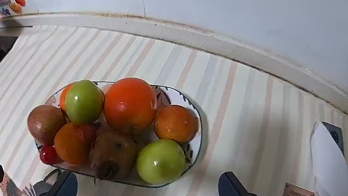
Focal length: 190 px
Would a ruler show the big orange at (130,104) as wider than 0.04 m? Return a boolean.
True
